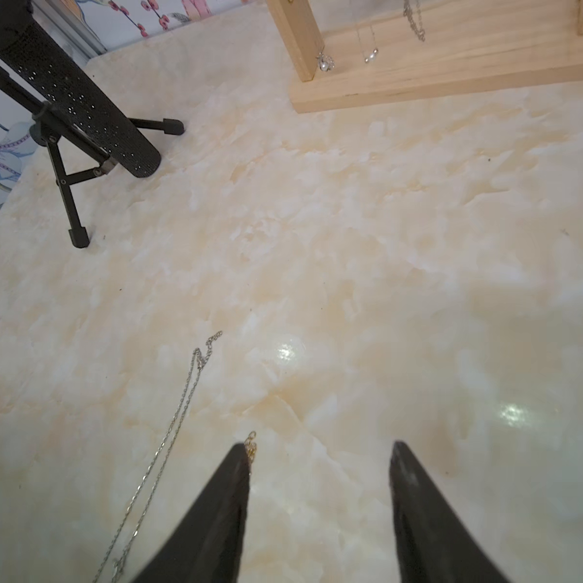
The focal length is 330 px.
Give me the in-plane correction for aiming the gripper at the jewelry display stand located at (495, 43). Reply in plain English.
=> 12.4 centimeters to the right and 12.5 centimeters up, then it's aligned.
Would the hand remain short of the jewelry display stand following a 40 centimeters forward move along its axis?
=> No.
